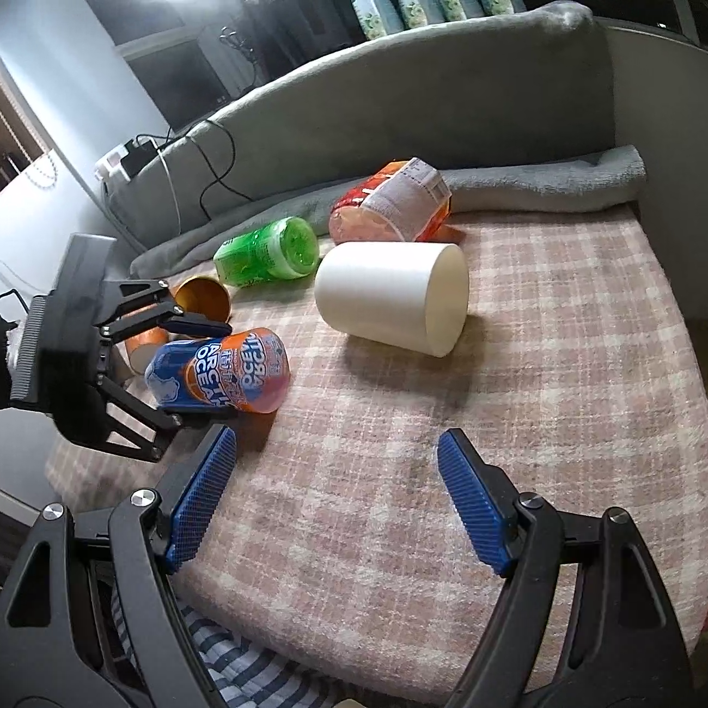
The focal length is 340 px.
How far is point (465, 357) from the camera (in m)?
0.22
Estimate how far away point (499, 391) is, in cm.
19.1
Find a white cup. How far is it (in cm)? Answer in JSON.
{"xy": [390, 293], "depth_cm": 19.6}
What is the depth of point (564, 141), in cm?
24.2
